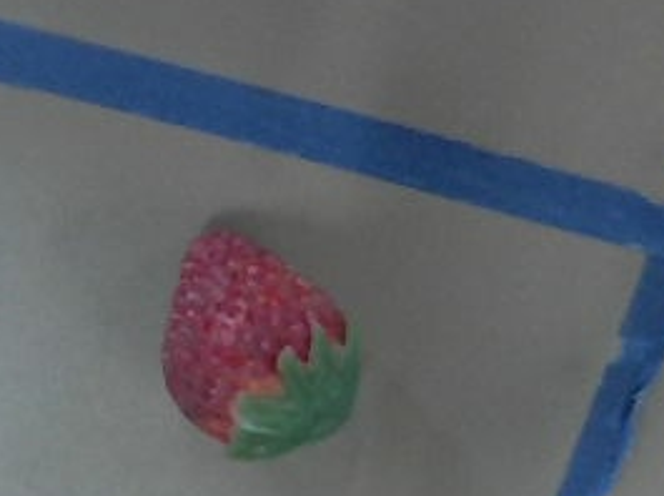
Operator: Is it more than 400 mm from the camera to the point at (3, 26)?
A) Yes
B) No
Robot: B) No
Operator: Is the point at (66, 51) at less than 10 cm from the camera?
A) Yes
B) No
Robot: B) No
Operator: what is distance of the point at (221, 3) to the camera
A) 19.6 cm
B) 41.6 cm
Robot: A) 19.6 cm
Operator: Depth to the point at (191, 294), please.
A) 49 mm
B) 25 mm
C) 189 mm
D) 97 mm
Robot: C) 189 mm
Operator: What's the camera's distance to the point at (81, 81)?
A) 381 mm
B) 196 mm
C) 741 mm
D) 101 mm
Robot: B) 196 mm
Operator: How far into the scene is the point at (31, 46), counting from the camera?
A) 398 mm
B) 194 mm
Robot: B) 194 mm
